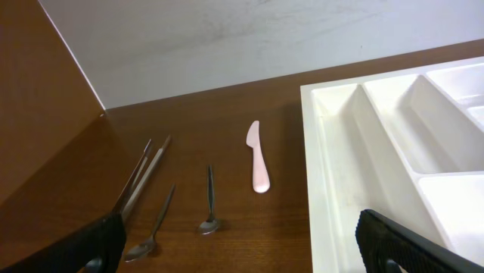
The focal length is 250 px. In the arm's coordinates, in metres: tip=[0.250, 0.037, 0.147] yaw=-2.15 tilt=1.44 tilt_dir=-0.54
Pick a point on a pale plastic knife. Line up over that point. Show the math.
Pale plastic knife: pixel (261, 184)
Going straight down, the gripper lands: below the image
Error right in the image ≈ -0.012 m
Error up in the image ≈ 0.168 m
Image right, in the arm's axes = (cos(yaw), sin(yaw)) = (cos(-2.15), sin(-2.15)) = (-0.547, -0.837)
Image up, in the arm's axes = (-sin(yaw), cos(yaw)) = (0.837, -0.547)
Move = error right * image right + error up * image up = -0.012 * (-0.547, -0.837) + 0.168 * (0.837, -0.547) = (0.147, -0.082) m
Target = tip + move = (0.250, 0.037) + (0.147, -0.082) = (0.397, -0.045) m
Distance to move = sqrt(0.147^2 + (-0.082)^2) = 0.168 m
Lined up before moving (within 0.02 m)? 0.168 >= 0.02, so no
